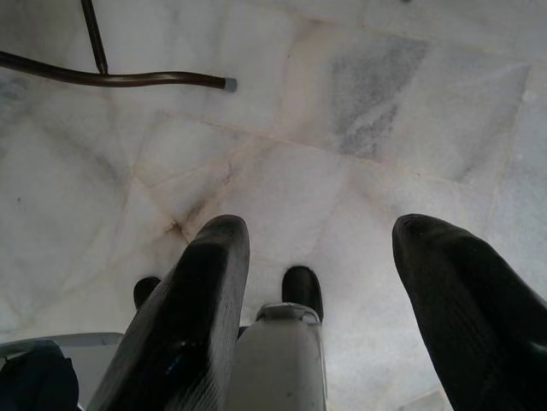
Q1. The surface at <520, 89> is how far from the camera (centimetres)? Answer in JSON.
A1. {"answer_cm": 63.9}

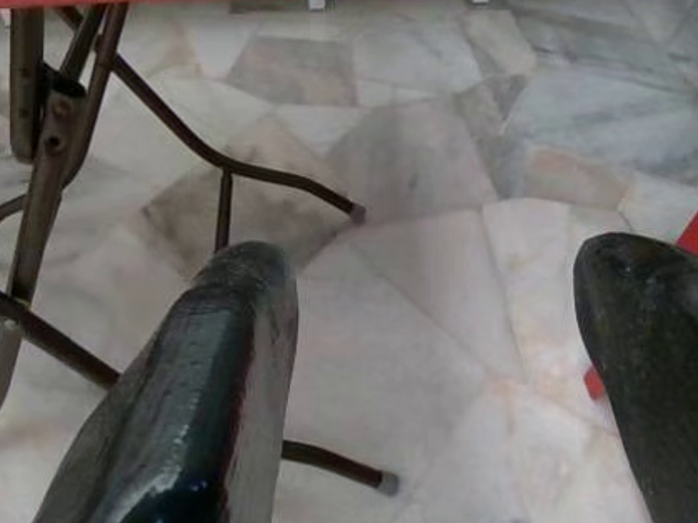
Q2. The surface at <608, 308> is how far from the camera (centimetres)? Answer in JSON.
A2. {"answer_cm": 8.8}

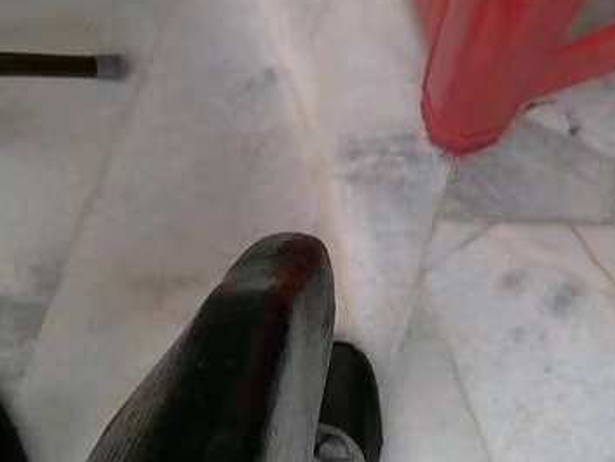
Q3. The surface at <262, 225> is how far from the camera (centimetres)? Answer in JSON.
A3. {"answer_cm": 68.5}

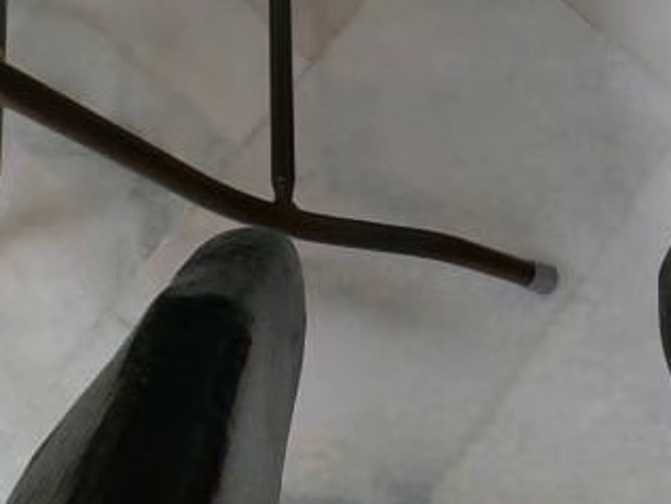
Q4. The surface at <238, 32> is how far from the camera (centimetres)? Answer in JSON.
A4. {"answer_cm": 87.6}

